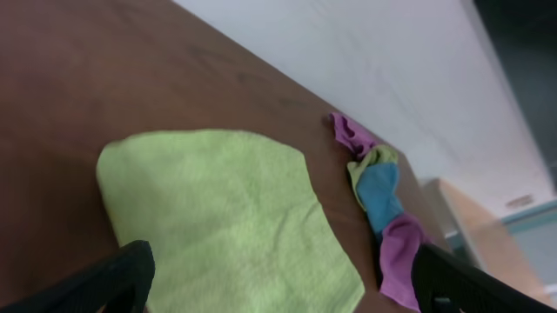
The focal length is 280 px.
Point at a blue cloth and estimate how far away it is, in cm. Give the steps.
Pixel: (376, 187)
Edge pixels: (375, 165), (382, 230)
Span in pixels = sqrt((382 - 375)^2 + (230 - 165)^2) = 65 px
Actual span ≈ 13.7 cm
Distance = focal length * actual span / span in pixels = 280 * 13.7 / 65 = 59.0 cm
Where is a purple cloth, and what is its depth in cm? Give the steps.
Pixel: (352, 135)
Edge pixels: (330, 114), (368, 151)
Span in pixels = sqrt((368 - 330)^2 + (151 - 114)^2) = 53 px
Actual span ≈ 13.0 cm
Distance = focal length * actual span / span in pixels = 280 * 13.0 / 53 = 68.7 cm
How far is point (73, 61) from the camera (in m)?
0.286
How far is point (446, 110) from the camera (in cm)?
92.3
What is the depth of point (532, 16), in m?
0.682
